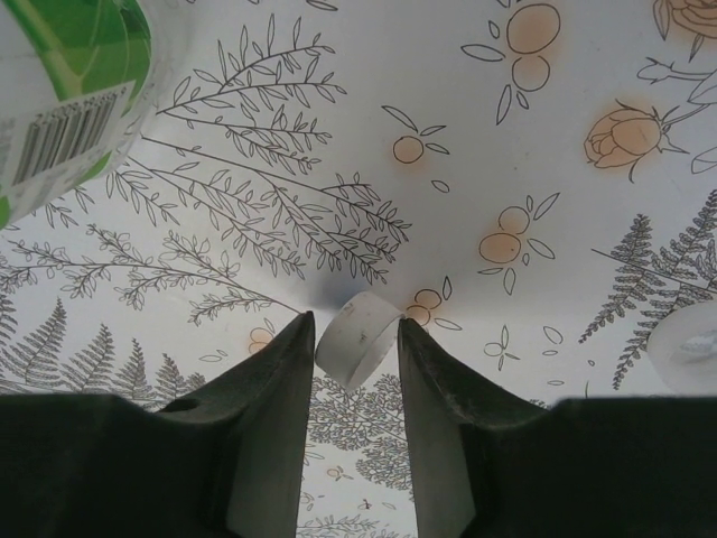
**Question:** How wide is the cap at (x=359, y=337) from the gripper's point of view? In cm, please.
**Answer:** 3.1

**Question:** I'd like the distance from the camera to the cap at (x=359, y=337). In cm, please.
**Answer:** 13.9

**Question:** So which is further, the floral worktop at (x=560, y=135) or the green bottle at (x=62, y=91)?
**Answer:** floral worktop

